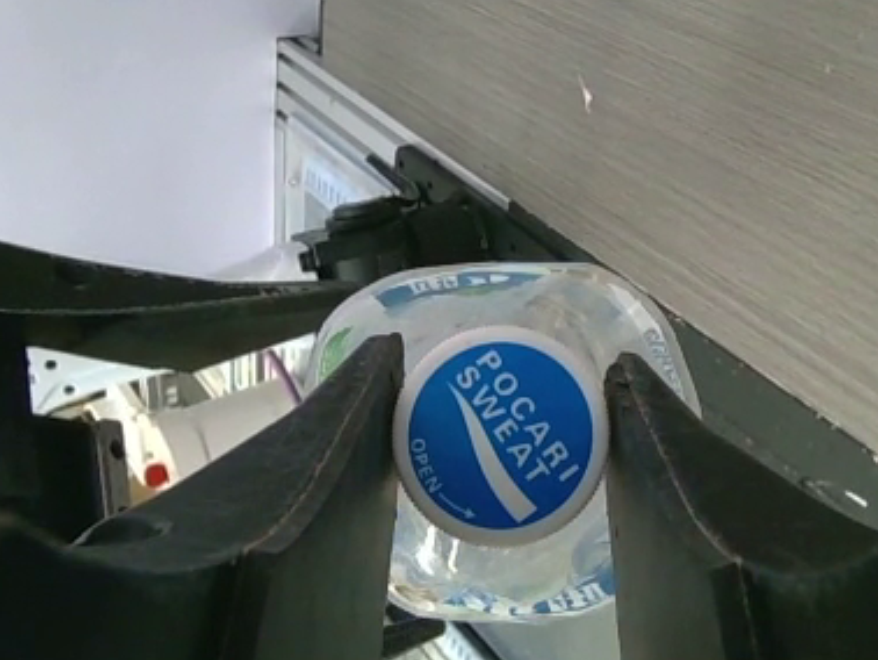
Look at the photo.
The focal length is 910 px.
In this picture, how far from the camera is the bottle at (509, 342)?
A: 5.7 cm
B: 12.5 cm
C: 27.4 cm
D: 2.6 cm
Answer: B
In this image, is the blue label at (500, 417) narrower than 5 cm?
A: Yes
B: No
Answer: A
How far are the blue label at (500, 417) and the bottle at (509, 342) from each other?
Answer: 1.0 cm
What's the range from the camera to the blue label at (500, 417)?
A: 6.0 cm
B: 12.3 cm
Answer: B
